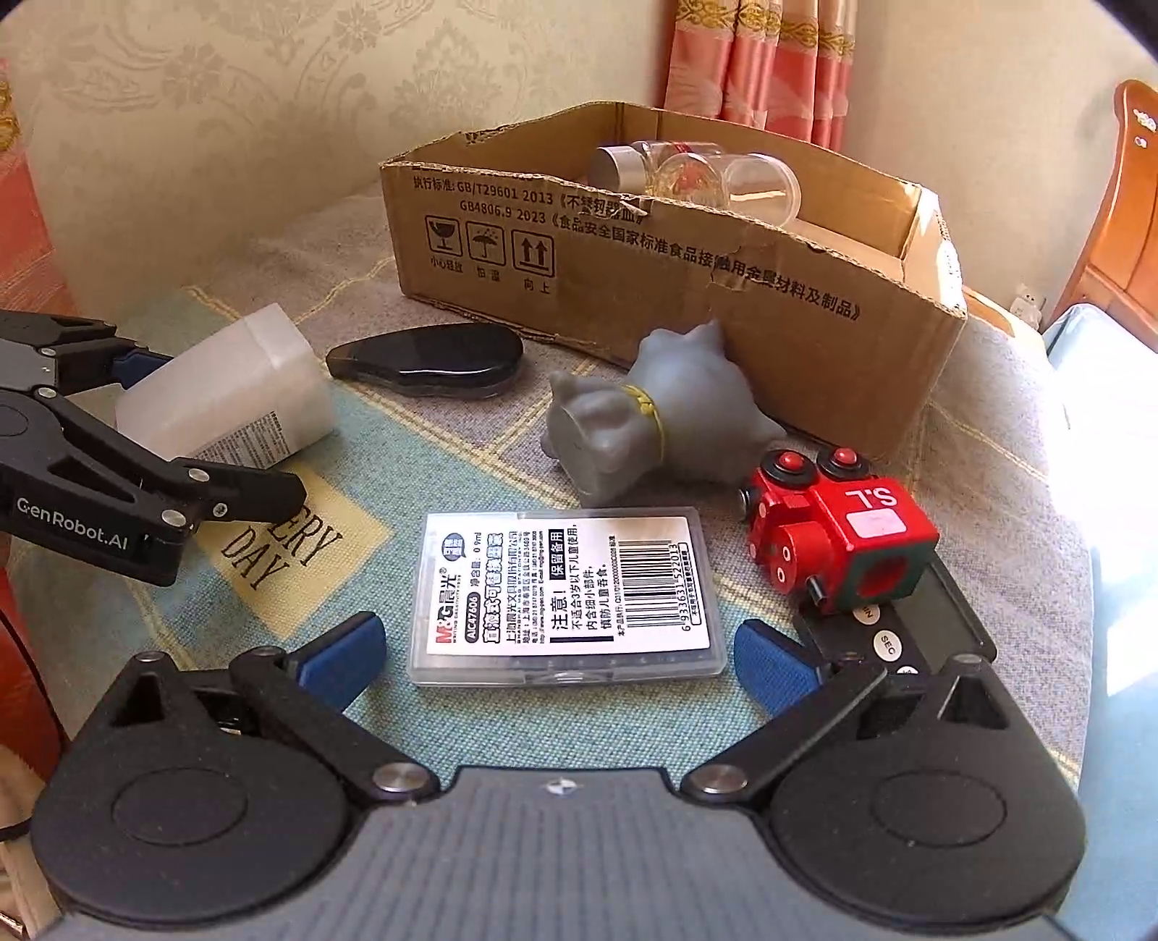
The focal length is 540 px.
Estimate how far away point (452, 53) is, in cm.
38.0
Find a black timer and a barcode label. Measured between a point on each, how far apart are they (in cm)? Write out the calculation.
Black timer: at (905, 630), depth: about 14.3 cm
Barcode label: at (565, 594), depth: about 15.2 cm
Difference across the image: about 11.0 cm
Depth difference = 15.2 - 14.3 = 0.9 cm
Distance = sqrt(difference across the image^2 + depth difference^2) = sqrt(11.0^2 + 0.9^2) = 11.0 cm
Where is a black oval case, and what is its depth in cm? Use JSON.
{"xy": [428, 359], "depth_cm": 21.5}
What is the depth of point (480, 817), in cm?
5.0
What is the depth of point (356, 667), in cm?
11.5
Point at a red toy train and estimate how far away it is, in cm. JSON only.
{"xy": [840, 529], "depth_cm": 13.6}
